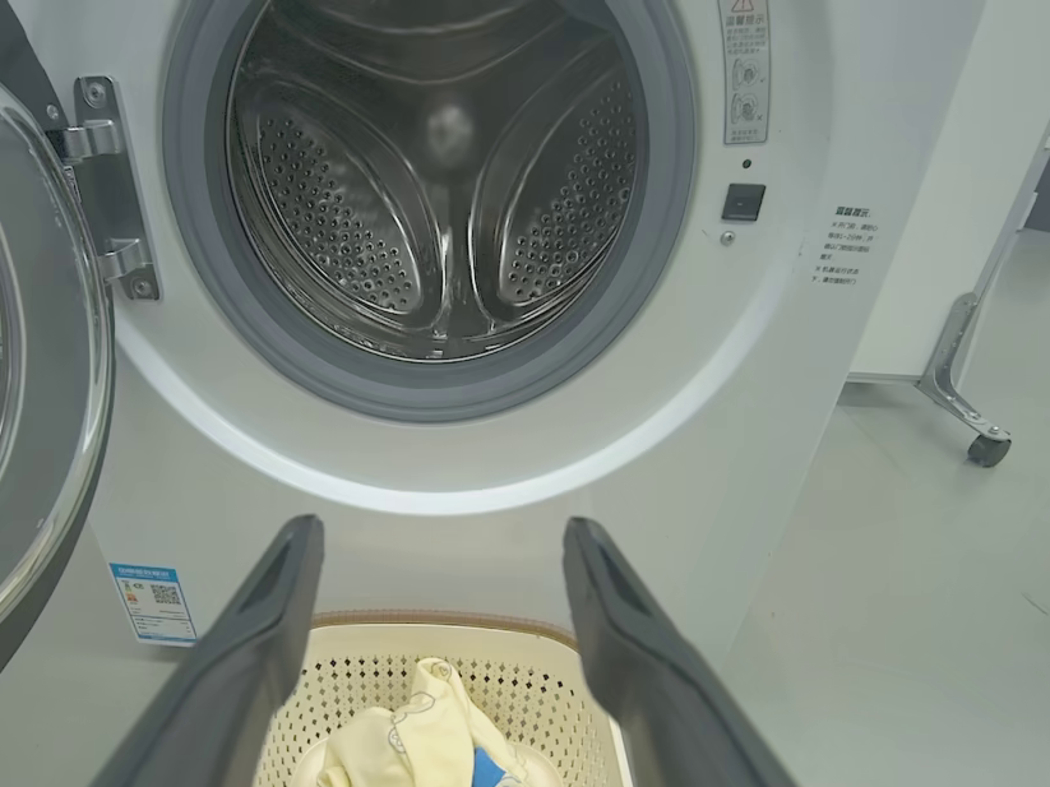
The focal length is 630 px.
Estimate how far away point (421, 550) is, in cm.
52.2
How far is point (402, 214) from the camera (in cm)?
43.0
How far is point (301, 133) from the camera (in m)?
0.397
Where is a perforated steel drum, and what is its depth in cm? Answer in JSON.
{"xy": [443, 193], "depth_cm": 41.8}
